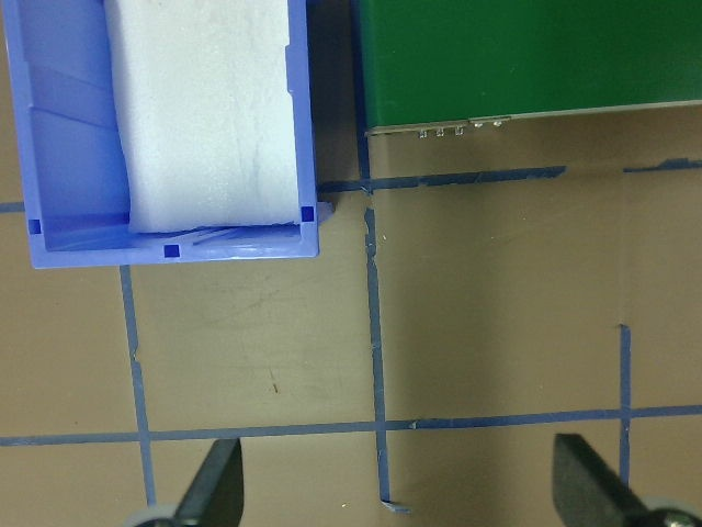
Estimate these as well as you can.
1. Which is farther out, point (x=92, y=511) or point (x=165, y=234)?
point (x=92, y=511)
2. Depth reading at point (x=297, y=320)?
about 19.6 inches
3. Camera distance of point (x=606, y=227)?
about 18.7 inches
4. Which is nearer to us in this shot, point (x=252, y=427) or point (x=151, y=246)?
point (x=151, y=246)
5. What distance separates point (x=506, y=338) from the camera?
about 19.4 inches
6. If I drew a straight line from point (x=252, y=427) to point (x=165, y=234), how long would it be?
about 8.3 inches
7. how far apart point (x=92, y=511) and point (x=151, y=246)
about 13.9 inches
